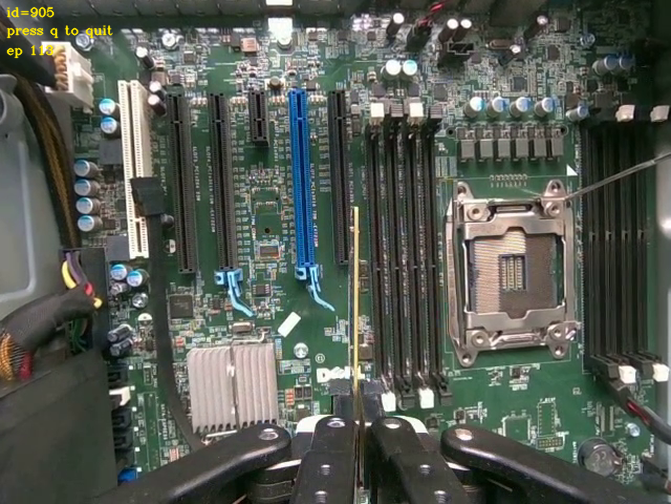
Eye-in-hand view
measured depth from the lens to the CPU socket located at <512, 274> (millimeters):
231
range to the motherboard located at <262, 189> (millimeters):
218
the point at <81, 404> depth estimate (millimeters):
169
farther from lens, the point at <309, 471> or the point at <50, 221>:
point at <50, 221>
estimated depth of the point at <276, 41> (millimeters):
215
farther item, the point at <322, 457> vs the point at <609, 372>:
point at <609, 372>
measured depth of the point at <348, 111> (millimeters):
220
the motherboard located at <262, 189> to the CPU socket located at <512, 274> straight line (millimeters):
145
